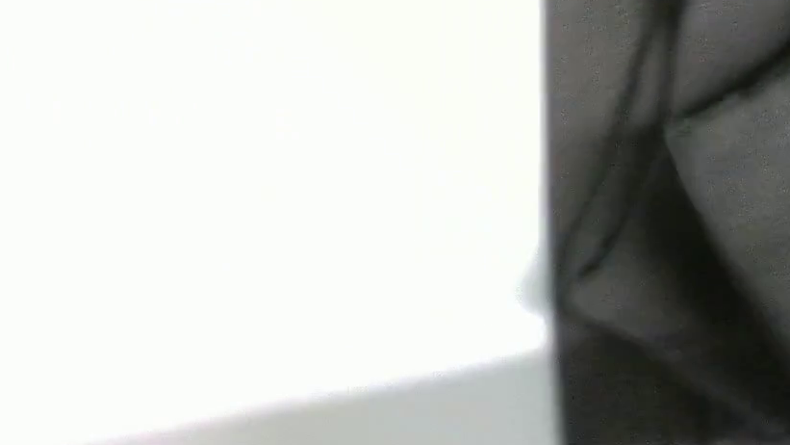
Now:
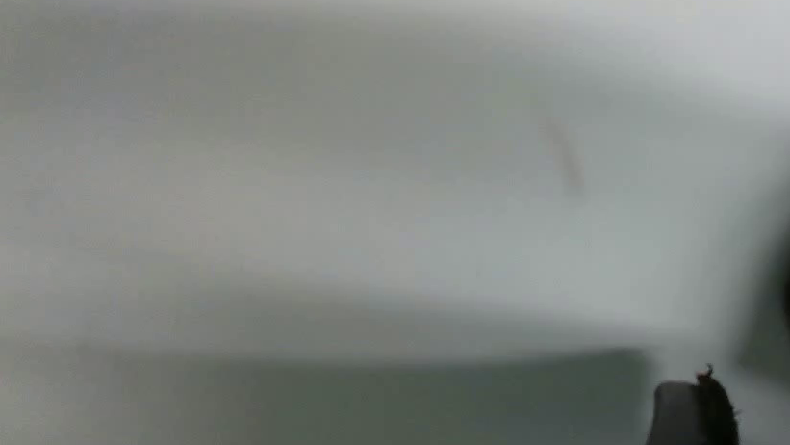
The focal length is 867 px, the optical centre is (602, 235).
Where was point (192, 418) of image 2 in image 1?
out of view
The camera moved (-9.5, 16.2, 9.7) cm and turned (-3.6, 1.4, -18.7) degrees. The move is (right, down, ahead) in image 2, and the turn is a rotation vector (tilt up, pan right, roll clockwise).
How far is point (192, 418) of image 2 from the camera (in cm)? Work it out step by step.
Same point in image 1: out of view, so can't triangulate
Depth by eye ≈ 12.9 cm
